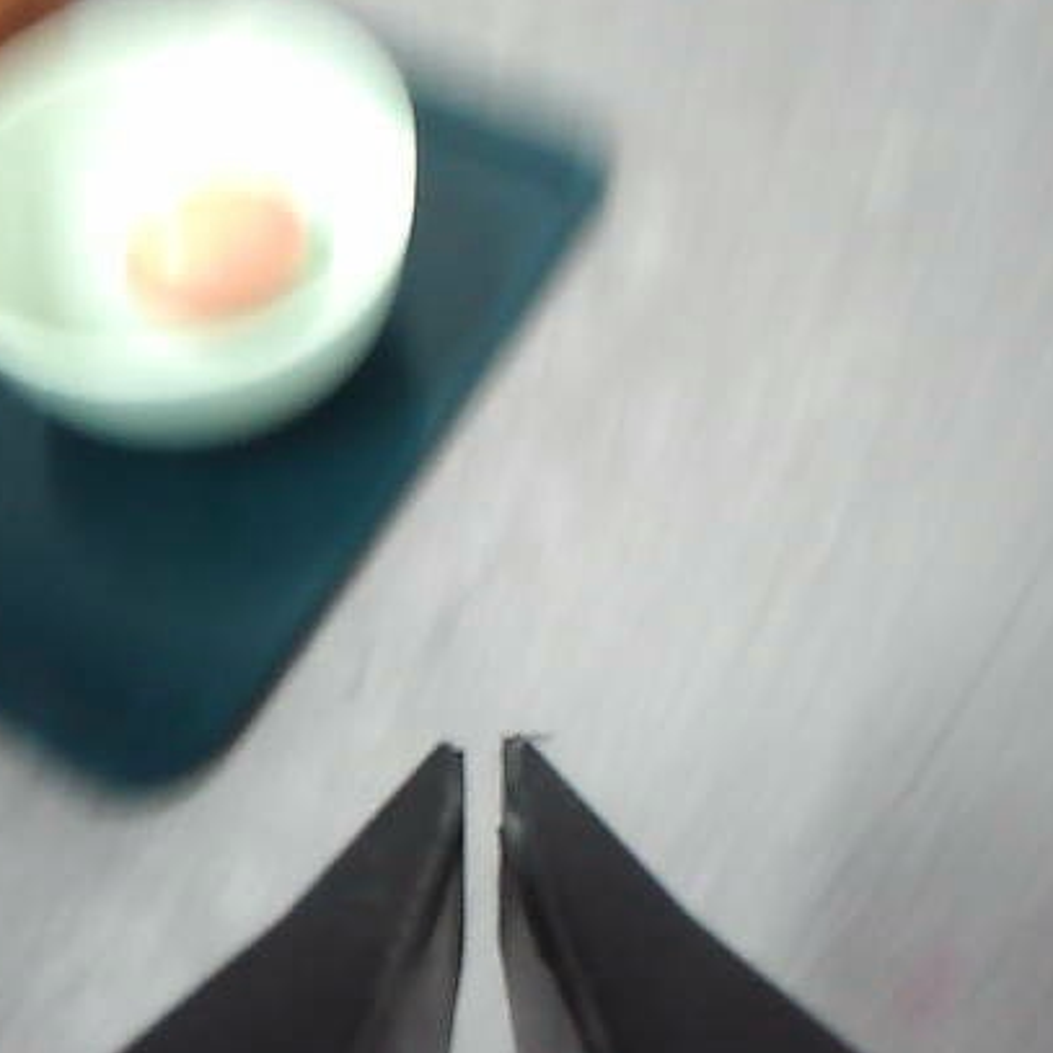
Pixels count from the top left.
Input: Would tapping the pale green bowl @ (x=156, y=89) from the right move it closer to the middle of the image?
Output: no
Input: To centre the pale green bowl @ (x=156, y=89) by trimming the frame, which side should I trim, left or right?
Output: right
